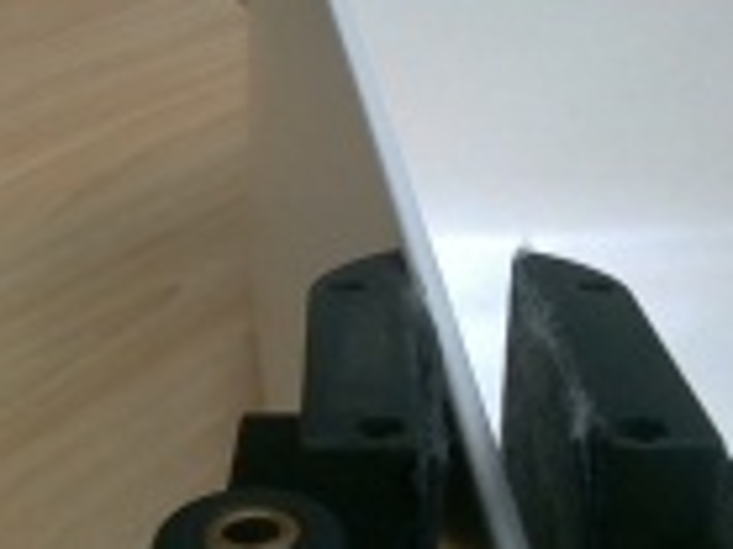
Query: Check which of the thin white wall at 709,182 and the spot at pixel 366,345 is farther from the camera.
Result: the thin white wall at 709,182
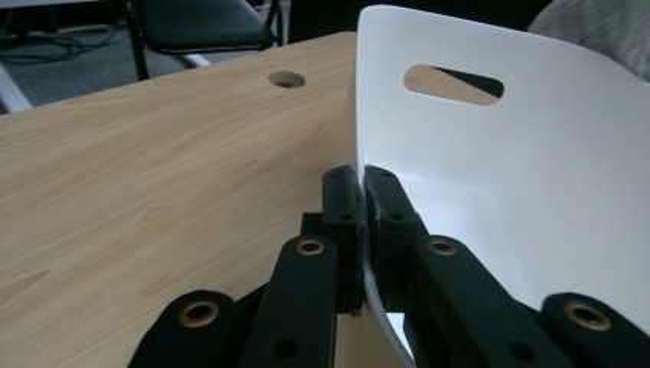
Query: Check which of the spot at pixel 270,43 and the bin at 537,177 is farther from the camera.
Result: the spot at pixel 270,43
